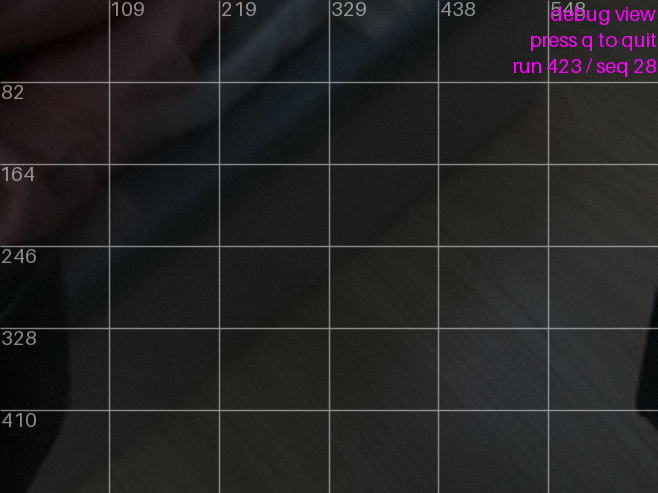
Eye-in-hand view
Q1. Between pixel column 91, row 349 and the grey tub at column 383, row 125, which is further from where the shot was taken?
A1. grey tub at column 383, row 125

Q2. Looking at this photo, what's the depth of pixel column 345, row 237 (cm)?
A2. 25.0

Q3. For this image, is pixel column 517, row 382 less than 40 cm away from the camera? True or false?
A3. true

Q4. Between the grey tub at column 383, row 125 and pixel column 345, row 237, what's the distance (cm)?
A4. 4.3

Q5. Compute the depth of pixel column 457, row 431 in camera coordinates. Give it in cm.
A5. 23.2

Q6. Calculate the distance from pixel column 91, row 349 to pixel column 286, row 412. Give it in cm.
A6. 7.1

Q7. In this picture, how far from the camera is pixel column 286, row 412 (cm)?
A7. 24.0

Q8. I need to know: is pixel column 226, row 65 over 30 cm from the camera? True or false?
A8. false

